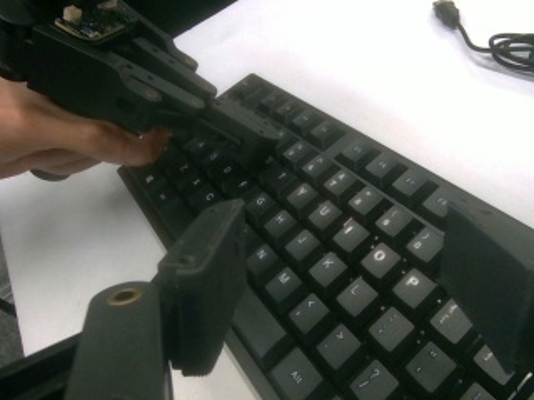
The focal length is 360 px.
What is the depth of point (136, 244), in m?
0.23
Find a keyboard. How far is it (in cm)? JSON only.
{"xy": [352, 329], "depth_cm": 14.8}
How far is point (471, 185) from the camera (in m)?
0.20
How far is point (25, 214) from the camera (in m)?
0.28
